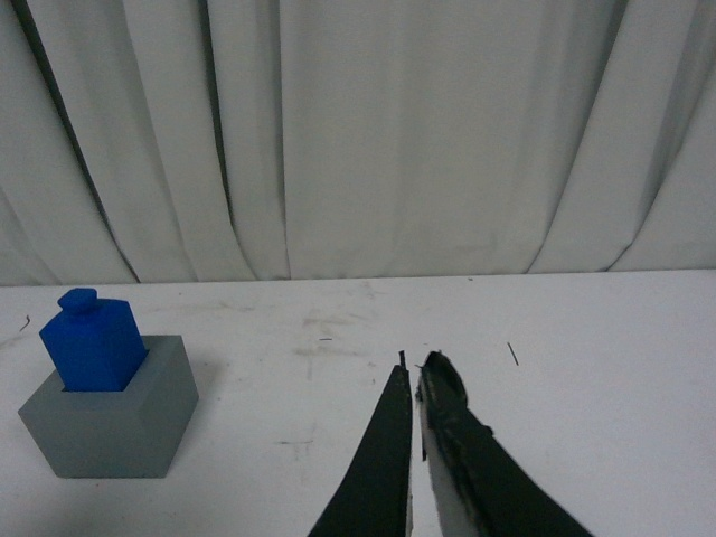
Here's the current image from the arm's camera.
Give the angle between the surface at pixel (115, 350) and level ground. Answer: Roughly 89 deg
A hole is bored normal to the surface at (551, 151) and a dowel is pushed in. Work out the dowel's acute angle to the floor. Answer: Roughly 4 deg
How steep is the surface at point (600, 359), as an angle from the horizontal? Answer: Roughly 0 deg
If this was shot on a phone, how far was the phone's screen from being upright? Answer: Roughly 30 deg
